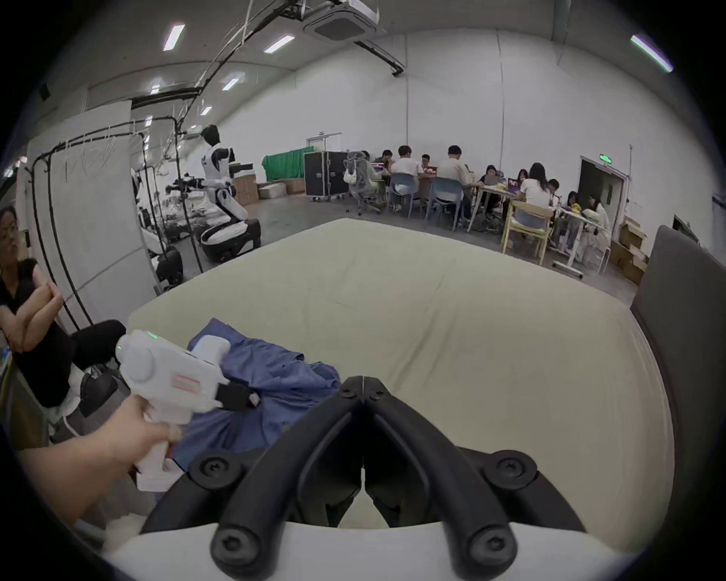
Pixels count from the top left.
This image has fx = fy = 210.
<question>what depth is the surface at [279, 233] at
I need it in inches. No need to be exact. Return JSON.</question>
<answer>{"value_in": 118}</answer>
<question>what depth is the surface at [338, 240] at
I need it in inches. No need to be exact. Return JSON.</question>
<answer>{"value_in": 43}</answer>
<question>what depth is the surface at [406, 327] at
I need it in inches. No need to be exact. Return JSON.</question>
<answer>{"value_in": 21}</answer>
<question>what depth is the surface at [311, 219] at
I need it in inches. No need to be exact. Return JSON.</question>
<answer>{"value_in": 142}</answer>
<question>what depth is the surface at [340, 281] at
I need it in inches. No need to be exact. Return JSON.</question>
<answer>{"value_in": 29}</answer>
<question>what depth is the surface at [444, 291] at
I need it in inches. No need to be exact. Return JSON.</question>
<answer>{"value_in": 27}</answer>
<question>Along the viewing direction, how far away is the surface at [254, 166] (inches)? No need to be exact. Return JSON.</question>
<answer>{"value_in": 302}</answer>
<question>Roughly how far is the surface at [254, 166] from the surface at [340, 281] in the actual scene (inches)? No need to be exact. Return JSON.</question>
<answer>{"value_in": 393}</answer>
